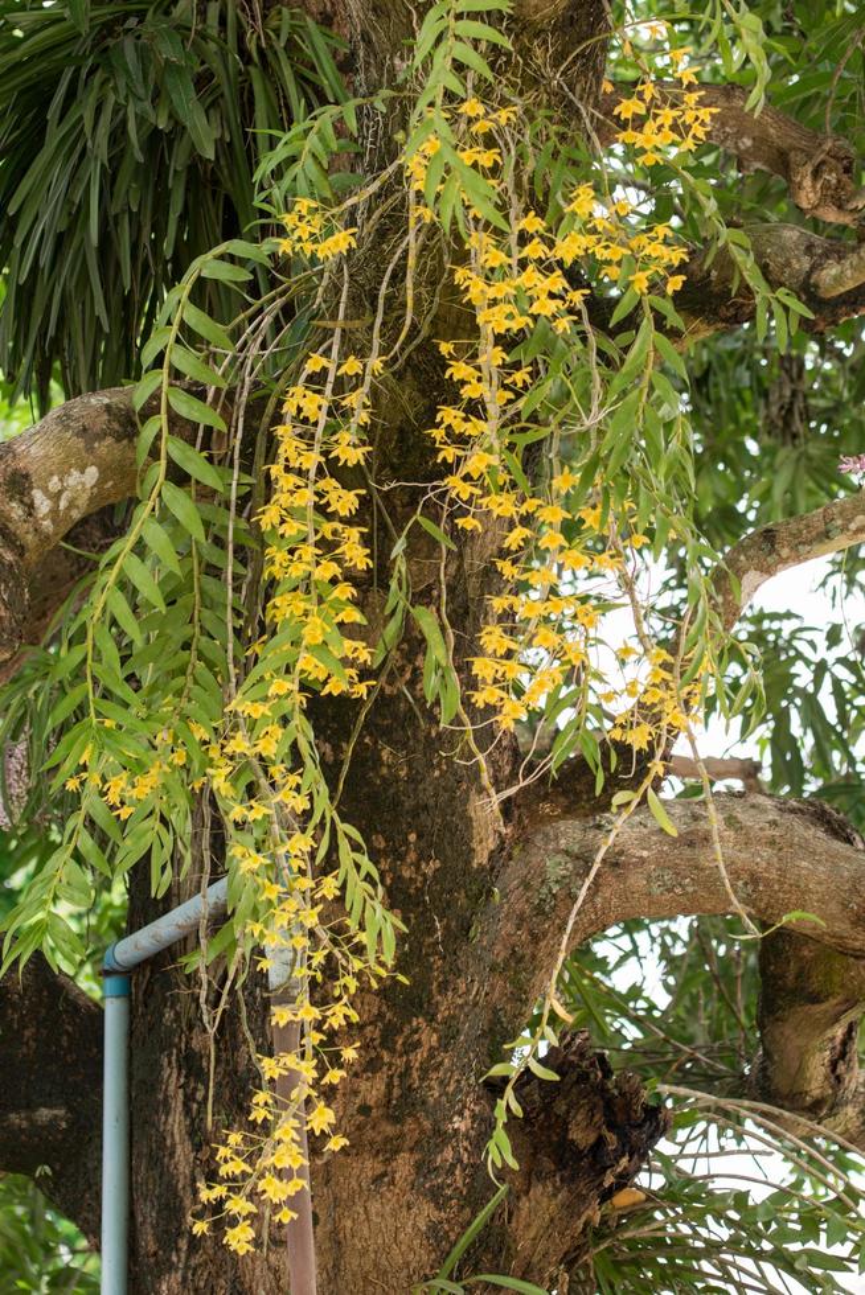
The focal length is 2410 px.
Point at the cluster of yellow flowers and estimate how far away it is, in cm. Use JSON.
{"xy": [308, 1063], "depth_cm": 249.7}
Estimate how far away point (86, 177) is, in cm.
355.6
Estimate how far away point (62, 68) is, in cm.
365.7
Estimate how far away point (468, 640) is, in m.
3.120
